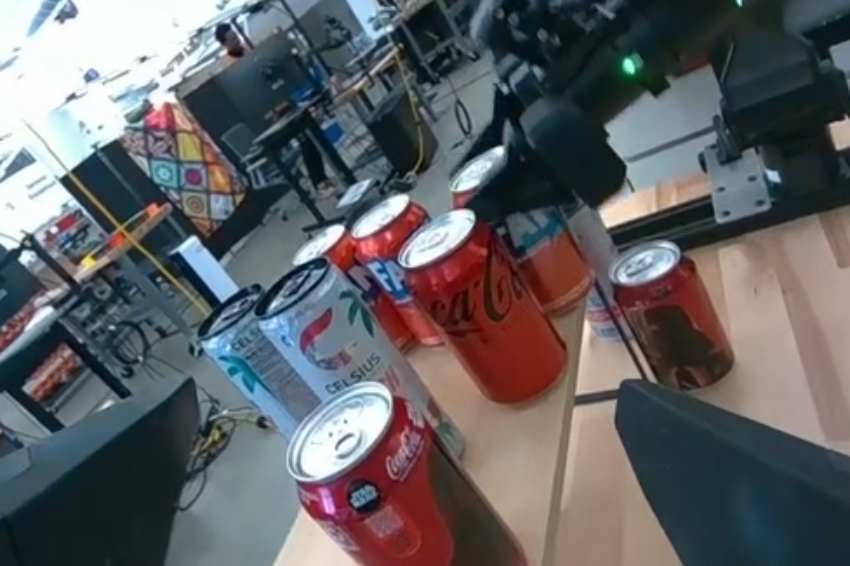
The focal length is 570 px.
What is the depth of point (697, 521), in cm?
8.5
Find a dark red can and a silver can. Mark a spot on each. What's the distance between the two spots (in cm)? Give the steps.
Dark red can: at (663, 299), depth ≈ 43.3 cm
Silver can: at (320, 325), depth ≈ 30.5 cm
Offset across the image ≈ 25.6 cm
Depth offset = 43.3 − 30.5 = 12.8 cm
Straight-line distance = √(offset across the image² + depth offset²) = √(25.6² + 12.8²) = 28.6 cm
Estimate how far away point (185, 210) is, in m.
5.600
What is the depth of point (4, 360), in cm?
286.3
